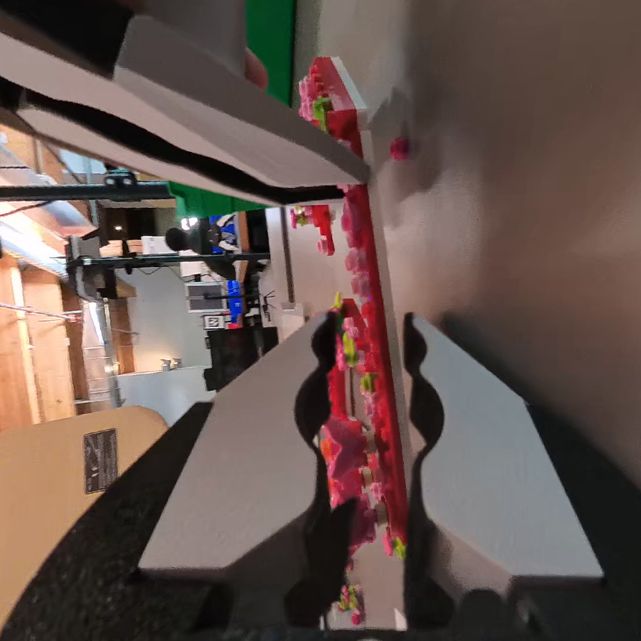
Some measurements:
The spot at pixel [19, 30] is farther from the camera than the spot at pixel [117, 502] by 2.3 cm.
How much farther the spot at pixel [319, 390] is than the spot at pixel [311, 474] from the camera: 3.0 cm.
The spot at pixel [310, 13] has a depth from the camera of 29.0 cm.
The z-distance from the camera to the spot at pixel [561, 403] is 8.8 cm.
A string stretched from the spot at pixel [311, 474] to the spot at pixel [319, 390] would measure 3.2 cm.
